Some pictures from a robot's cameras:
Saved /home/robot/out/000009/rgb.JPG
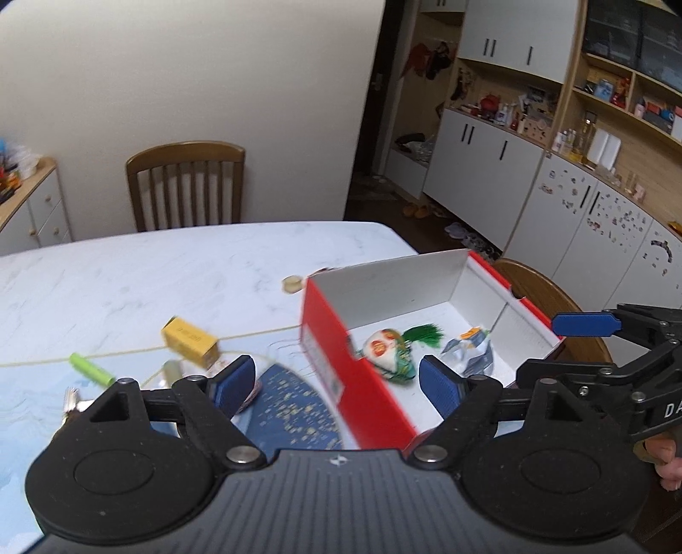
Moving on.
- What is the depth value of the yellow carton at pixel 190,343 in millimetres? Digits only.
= 343
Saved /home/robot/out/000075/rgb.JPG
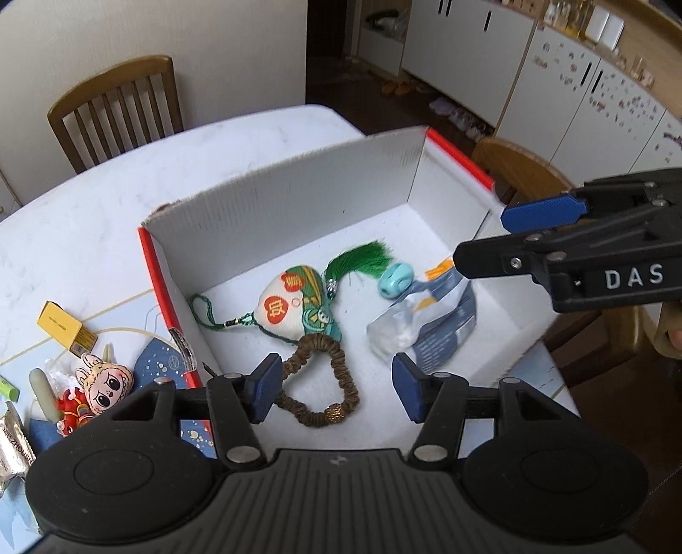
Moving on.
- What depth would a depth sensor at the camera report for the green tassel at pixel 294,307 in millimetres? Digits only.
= 245
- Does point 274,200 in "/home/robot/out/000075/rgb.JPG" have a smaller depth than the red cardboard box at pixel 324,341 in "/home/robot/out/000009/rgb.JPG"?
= yes
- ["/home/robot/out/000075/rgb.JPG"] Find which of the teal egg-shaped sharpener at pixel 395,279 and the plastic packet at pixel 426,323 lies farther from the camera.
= teal egg-shaped sharpener
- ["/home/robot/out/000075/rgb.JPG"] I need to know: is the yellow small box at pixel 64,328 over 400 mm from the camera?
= no
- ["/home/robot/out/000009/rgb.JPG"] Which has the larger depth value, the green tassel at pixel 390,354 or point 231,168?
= point 231,168
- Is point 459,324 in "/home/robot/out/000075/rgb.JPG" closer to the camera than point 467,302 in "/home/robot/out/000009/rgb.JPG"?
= yes
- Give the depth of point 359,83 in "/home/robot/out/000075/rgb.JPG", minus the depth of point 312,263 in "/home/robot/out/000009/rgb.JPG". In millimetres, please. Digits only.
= 1640
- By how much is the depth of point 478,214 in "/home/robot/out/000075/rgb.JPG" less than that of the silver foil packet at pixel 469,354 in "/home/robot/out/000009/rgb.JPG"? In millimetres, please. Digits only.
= 74
